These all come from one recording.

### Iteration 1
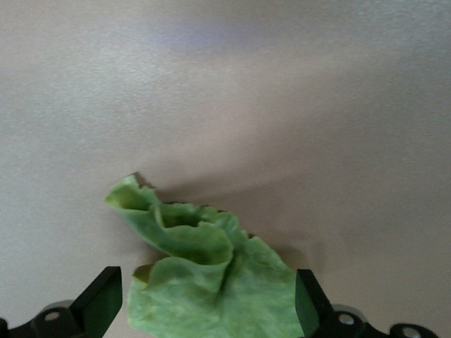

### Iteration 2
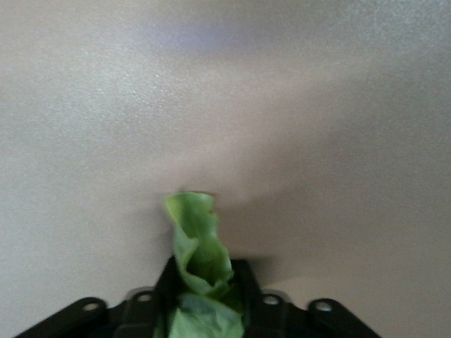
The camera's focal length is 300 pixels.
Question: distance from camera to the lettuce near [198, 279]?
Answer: Close to 12.8 centimetres.

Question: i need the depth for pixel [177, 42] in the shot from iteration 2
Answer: About 11.4 centimetres from the camera.

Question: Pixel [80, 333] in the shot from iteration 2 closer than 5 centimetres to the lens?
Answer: No.

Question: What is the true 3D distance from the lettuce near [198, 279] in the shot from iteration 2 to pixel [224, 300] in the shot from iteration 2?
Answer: About 1.7 centimetres, straight-line.

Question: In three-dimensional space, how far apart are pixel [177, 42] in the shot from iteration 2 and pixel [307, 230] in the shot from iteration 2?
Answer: Roughly 10.1 centimetres in a straight line.

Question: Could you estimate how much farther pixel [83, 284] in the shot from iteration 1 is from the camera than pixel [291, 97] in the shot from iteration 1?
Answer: 5.1 centimetres farther.

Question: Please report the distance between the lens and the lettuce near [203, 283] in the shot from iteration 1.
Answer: 14.6 centimetres from the camera.

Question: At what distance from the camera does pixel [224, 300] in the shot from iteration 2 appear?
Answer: Roughly 13.3 centimetres from the viewpoint.

